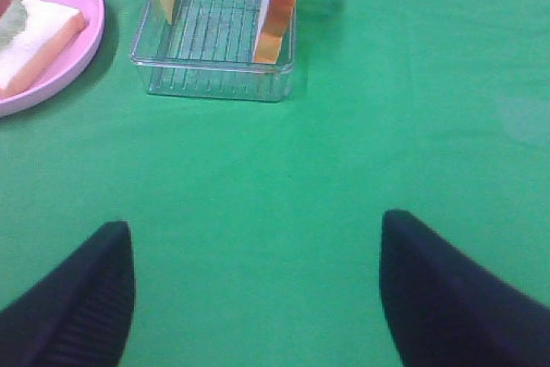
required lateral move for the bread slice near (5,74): left
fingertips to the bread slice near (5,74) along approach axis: 33.3 cm
